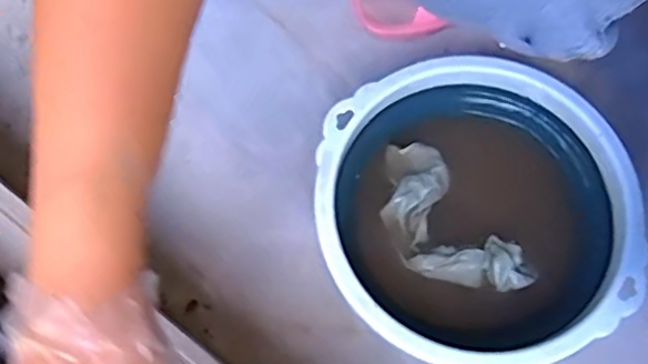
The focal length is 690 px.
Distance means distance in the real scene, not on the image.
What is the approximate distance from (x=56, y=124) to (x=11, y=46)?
45.0 cm

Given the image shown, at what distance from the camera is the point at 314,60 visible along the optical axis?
638 mm

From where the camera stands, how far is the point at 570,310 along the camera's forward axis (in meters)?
0.51

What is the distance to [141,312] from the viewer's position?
0.730 ft

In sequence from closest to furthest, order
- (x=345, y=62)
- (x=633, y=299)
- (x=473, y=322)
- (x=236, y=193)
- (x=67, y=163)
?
(x=67, y=163) → (x=633, y=299) → (x=473, y=322) → (x=236, y=193) → (x=345, y=62)

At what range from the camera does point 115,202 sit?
0.23 metres

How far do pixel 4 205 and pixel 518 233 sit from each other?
14.61 inches

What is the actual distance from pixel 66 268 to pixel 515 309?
1.271ft

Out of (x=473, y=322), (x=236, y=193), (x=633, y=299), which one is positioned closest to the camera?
(x=633, y=299)

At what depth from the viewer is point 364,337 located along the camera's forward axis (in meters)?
0.56

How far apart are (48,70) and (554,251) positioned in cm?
40.6

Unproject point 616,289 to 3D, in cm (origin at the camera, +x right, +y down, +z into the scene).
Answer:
(20.1, 7.4, 47.9)

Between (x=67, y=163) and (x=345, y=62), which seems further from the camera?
(x=345, y=62)

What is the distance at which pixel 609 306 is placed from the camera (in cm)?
47.4

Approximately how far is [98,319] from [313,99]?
43.6cm

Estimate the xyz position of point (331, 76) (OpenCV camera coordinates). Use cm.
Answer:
(0.7, -9.8, 64.0)

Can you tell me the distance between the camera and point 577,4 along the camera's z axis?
0.32 m

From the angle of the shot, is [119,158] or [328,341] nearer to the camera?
[119,158]

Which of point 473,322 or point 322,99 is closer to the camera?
point 473,322

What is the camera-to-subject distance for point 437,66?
1.742 feet

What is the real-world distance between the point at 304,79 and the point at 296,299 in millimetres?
200

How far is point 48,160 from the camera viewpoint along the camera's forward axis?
0.781 ft

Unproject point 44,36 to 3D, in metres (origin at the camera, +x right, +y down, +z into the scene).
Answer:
(-0.097, -0.051, 0.240)
